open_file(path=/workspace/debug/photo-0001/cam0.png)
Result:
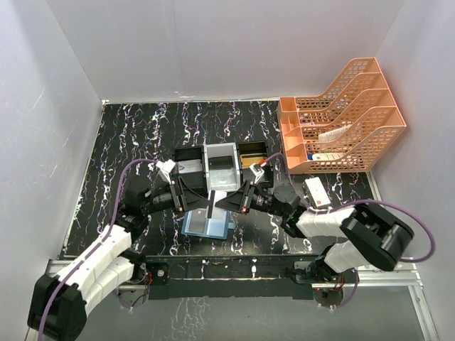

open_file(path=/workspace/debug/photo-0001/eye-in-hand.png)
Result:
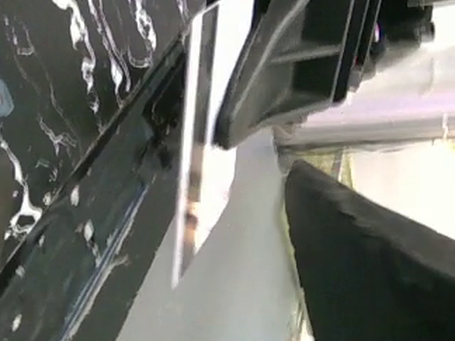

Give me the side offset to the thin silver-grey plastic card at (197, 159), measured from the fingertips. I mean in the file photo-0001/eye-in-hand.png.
Right: 15 mm
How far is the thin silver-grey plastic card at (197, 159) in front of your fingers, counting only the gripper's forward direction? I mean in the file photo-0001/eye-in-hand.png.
7 mm
